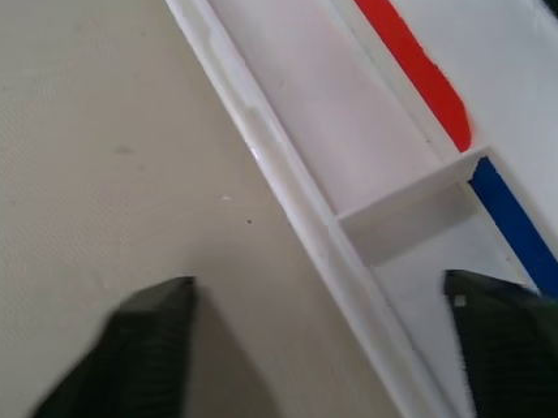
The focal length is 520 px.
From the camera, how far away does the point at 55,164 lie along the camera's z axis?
114 mm

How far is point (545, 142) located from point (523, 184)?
0.45 inches

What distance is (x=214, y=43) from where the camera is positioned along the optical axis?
0.393 ft

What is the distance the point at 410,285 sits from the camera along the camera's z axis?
0.344ft

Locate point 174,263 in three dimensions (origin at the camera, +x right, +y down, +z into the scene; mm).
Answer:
(-22, 11, 106)

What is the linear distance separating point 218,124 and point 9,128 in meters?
0.047

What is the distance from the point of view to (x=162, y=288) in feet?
0.315

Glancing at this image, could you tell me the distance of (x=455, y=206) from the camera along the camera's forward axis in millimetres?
111

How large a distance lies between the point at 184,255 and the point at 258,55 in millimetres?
50

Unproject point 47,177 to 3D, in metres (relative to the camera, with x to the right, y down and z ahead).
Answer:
(-0.051, -0.007, 0.112)

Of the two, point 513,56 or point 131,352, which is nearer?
point 131,352

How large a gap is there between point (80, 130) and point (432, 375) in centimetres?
9.2

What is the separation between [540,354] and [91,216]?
0.088 metres

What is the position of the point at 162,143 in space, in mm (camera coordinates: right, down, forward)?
(-26, -14, 116)

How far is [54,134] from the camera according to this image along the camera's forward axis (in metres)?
0.116

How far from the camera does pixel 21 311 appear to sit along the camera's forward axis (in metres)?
0.102

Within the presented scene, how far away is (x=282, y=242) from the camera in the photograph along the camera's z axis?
0.354 feet

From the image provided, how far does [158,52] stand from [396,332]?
3.30 inches

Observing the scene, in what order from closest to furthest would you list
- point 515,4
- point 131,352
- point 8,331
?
1. point 131,352
2. point 8,331
3. point 515,4

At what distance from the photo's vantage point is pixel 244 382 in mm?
98

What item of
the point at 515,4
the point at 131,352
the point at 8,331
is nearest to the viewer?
the point at 131,352

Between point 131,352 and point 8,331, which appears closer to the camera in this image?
point 131,352
